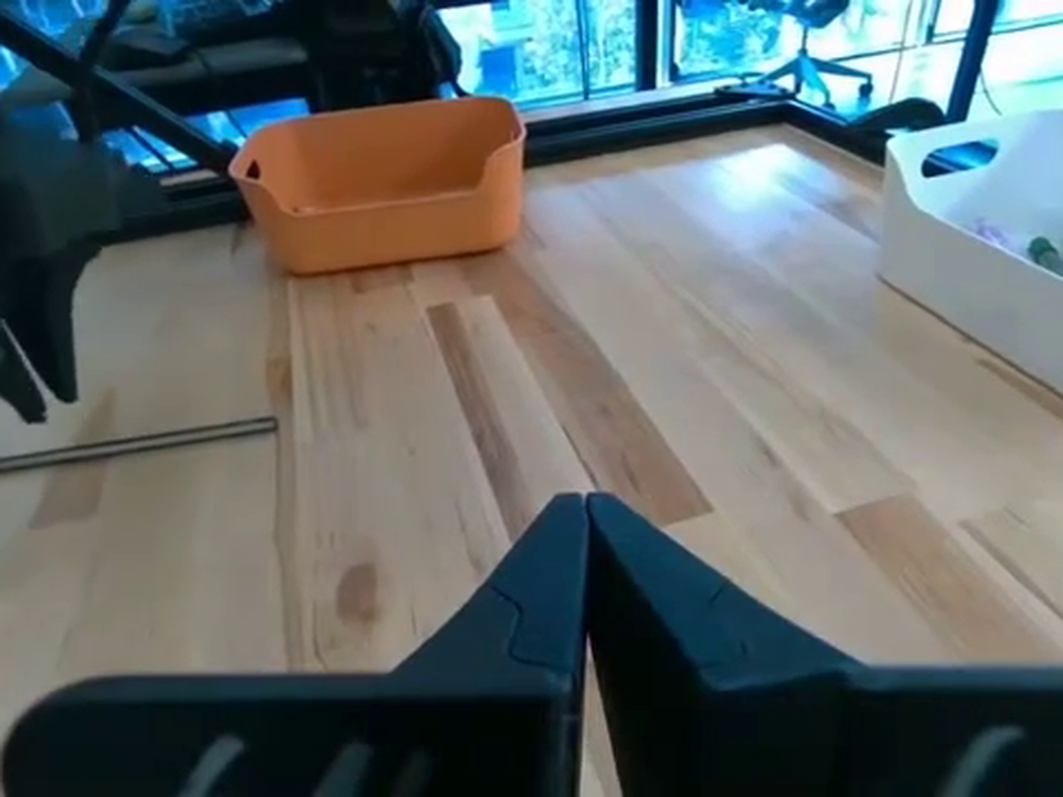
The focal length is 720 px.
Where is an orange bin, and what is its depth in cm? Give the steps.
Position in the image: (393, 211)
Endpoints: (246, 203), (520, 166)
Apparent size = sqrt((520 - 246)^2 + (203 - 166)^2) = 276 px
Real size: about 18.6 cm
Distance from the camera = focal length * real size / apparent size = 720 * 18.6 / 276 = 48.5 cm
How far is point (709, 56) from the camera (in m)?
3.673
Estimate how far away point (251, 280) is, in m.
0.528
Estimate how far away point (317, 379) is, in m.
0.416
